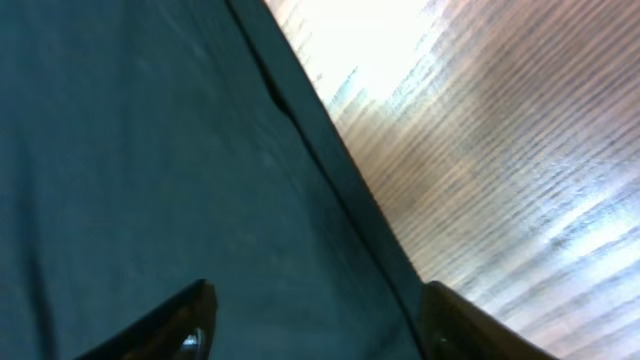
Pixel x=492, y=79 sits 4 in from the camera.
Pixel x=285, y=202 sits 6 in from the camera.
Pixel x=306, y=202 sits 6 in from the camera.
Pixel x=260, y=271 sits 7 in from the camera.
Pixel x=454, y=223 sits 5 in from the camera.
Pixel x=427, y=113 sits 5 in from the camera.
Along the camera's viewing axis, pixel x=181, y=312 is 3 in out.
